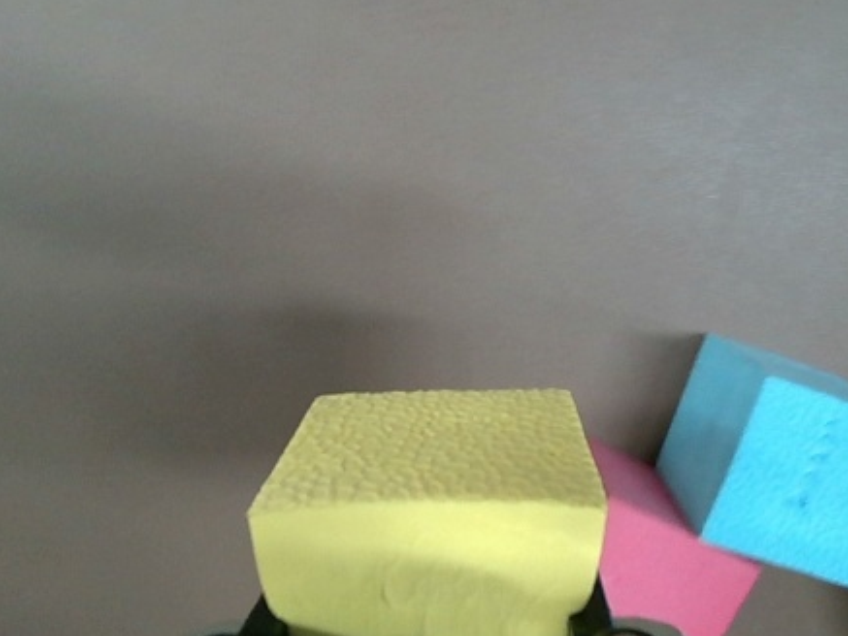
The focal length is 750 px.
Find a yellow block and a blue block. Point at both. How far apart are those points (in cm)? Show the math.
Yellow block: pixel (427, 526), depth ≈ 12.0 cm
Blue block: pixel (784, 464), depth ≈ 23.8 cm
Offset across the image ≈ 10.5 cm
Depth offset = 23.8 − 12.0 = 11.8 cm
Straight-line distance = √(offset across the image² + depth offset²) = √(10.5² + 11.8²) = 15.8 cm
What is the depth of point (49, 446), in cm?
29.3
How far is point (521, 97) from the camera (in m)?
0.274
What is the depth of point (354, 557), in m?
0.121
